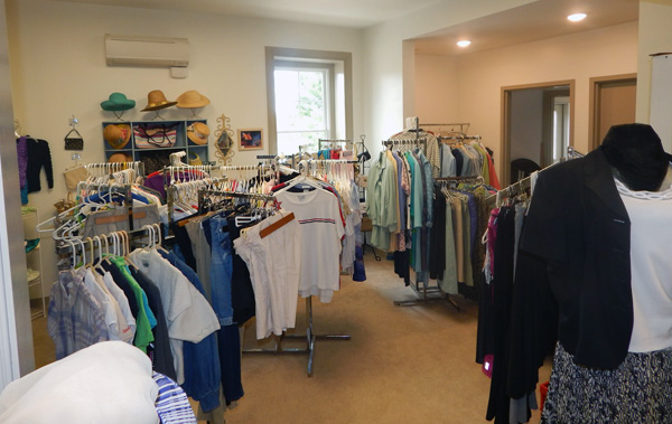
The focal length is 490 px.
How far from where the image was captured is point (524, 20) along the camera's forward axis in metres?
4.90

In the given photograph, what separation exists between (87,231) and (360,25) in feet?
15.6

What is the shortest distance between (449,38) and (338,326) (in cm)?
363

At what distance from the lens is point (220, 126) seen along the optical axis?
18.5 feet

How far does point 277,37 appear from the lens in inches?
230

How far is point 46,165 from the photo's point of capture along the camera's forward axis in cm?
472

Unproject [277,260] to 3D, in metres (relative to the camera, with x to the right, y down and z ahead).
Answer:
(-0.30, 0.25, 2.54)

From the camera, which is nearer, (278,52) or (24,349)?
(24,349)

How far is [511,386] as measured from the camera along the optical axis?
1979mm

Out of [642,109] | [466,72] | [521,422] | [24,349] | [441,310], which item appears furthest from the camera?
[466,72]

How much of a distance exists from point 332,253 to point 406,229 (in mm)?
1072

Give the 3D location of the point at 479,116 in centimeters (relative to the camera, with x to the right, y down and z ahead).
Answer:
(203, -135, 695)

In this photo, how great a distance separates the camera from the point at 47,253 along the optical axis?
195 inches

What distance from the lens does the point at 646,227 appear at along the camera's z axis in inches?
61.9

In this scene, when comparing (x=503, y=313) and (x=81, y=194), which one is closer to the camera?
(x=503, y=313)

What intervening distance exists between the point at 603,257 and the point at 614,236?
77 mm

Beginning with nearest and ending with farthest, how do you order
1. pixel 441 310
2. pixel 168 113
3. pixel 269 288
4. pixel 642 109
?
pixel 269 288 → pixel 642 109 → pixel 441 310 → pixel 168 113

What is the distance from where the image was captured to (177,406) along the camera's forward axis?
92cm

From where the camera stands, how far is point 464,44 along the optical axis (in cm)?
608

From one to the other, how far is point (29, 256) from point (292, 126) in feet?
10.9

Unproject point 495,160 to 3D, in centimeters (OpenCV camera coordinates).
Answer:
(219, -71, 674)

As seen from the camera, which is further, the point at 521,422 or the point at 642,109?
the point at 642,109

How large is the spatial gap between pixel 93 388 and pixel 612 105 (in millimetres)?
5974
